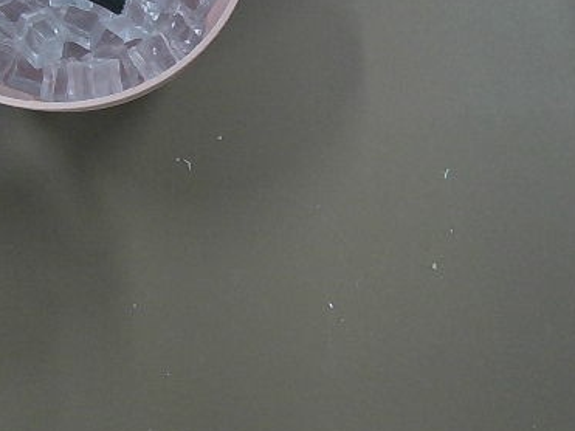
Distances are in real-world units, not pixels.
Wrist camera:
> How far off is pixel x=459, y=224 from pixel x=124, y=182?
~0.211 metres
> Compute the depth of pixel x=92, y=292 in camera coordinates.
~0.427 metres
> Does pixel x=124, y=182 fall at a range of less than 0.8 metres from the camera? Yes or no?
yes
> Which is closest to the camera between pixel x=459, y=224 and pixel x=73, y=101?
pixel x=73, y=101
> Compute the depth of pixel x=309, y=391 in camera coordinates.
~0.437 metres
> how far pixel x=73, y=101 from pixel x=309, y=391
~0.216 metres
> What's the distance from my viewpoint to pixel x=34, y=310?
~0.421 metres
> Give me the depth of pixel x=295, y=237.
~0.445 metres
